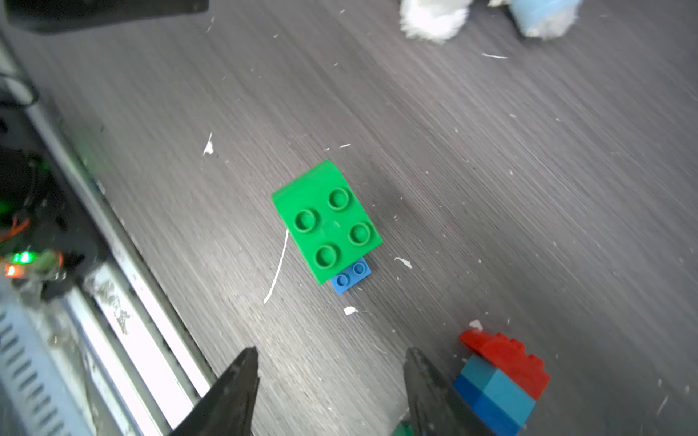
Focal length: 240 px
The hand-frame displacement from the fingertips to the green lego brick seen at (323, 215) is 0.2 inches to the left, 1.7 inches up and 1.1 inches forward.
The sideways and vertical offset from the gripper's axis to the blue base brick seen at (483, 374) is 4.1 inches to the right and 3.2 inches down.
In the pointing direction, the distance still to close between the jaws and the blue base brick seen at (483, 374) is 1.9 inches.
